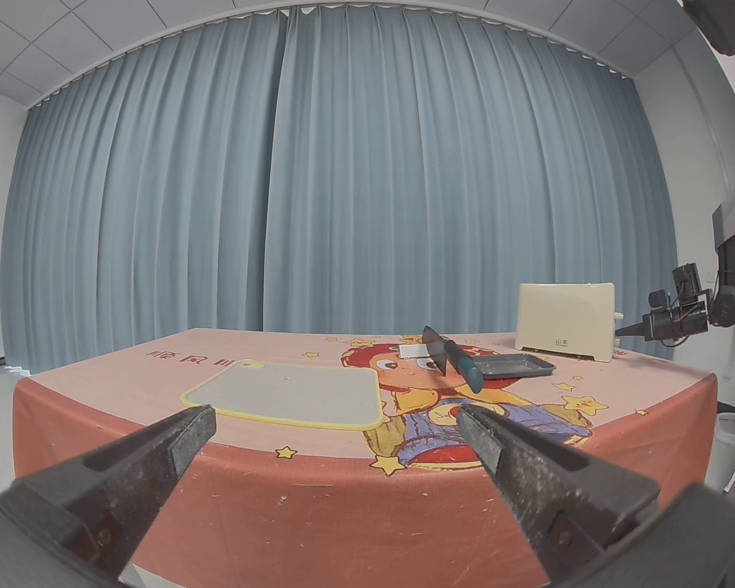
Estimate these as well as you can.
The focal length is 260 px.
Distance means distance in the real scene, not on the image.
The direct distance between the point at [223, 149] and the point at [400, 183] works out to 97.3 cm.
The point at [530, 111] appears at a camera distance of 132.4 cm.
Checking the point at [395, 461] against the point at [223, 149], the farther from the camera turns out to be the point at [223, 149].
